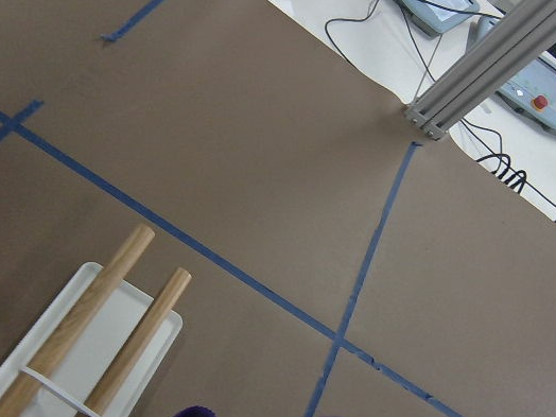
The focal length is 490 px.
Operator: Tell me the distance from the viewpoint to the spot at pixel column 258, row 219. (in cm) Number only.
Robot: 56.7
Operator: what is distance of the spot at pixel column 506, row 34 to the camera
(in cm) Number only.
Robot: 59.6
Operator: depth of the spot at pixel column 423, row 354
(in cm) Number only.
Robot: 58.1
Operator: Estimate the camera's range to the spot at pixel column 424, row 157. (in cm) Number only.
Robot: 73.6
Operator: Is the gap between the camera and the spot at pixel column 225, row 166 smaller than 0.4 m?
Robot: no
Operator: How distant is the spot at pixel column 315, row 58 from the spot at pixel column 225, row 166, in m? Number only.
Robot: 0.253
